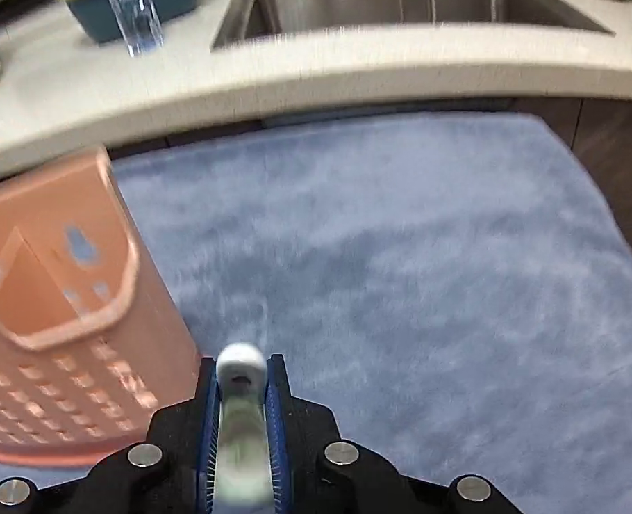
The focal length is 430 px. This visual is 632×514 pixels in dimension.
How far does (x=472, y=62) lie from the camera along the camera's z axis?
0.392 metres

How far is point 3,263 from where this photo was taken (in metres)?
0.180

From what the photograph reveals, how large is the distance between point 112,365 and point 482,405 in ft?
0.600

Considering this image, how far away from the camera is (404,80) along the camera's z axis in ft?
1.338

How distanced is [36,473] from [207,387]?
0.658 feet

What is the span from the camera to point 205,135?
0.448 metres

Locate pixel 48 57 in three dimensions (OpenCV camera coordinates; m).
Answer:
(-0.524, -0.416, 0.683)

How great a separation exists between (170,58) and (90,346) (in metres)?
0.468

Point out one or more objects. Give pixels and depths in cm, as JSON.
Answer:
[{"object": "white ceramic spoon", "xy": [241, 424], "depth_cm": 11.7}]

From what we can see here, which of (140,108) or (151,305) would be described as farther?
(140,108)

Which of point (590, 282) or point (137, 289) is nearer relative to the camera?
point (137, 289)

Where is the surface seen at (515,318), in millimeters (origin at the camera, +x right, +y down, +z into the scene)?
(121, 36, 238)

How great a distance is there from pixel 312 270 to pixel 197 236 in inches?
4.00

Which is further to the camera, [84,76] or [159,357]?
[84,76]

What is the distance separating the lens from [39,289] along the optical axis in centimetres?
19.3

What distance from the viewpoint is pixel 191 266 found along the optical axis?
307 millimetres

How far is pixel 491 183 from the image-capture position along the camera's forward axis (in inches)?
12.73

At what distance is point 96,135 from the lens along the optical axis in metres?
0.429
